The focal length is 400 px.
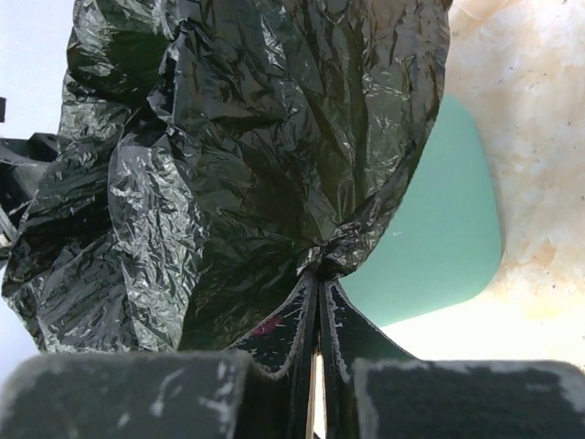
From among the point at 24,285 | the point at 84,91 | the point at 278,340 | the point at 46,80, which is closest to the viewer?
the point at 278,340

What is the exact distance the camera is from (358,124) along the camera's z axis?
0.450 ft

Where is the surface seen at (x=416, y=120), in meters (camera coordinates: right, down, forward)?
(0.045, -0.036, 0.139)

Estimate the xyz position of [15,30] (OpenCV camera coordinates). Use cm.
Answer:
(-42.6, -29.2, 65.1)

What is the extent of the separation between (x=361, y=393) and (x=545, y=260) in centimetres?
29.7

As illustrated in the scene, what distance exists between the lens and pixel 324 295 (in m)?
0.112

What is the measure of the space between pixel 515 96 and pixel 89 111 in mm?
311

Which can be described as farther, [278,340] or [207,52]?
[207,52]

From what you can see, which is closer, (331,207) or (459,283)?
(331,207)

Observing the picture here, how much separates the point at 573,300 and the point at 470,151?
0.431 feet

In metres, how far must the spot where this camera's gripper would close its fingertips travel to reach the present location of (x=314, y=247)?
0.018

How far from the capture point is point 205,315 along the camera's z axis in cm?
13.3

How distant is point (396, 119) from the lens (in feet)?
0.454

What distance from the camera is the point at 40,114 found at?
27.54 inches

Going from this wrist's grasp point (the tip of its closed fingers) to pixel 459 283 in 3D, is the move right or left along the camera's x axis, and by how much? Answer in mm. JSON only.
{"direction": "right", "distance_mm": 113}

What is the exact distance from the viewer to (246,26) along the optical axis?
136mm

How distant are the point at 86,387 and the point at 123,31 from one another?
245 millimetres

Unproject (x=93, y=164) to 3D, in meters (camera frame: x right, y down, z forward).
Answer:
(-0.135, -0.038, 0.282)

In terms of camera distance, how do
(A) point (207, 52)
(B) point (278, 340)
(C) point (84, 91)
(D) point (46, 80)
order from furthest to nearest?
1. (D) point (46, 80)
2. (C) point (84, 91)
3. (A) point (207, 52)
4. (B) point (278, 340)

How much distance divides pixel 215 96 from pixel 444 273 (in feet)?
0.681

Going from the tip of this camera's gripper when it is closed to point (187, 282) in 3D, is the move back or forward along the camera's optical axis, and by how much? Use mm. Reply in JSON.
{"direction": "back", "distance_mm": 19}

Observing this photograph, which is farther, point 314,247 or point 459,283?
point 459,283

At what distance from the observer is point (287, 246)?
0.135 metres

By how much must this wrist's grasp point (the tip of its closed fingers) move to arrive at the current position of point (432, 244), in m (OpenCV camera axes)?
(0.086, -0.004, 0.116)

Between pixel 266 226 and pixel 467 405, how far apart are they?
0.348 feet

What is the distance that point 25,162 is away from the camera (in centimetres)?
32.3

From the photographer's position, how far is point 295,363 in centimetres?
7.0
